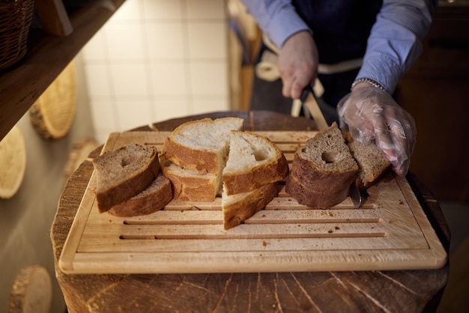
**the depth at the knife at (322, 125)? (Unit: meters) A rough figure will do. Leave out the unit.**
0.96

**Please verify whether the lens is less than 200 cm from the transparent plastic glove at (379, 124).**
Yes.

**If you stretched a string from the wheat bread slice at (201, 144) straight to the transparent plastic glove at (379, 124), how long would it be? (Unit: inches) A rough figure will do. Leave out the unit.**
10

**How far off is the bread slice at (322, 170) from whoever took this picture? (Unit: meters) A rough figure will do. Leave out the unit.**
0.80

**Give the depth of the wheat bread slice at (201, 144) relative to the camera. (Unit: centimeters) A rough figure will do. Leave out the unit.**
85

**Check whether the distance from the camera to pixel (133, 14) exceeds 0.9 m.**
Yes.

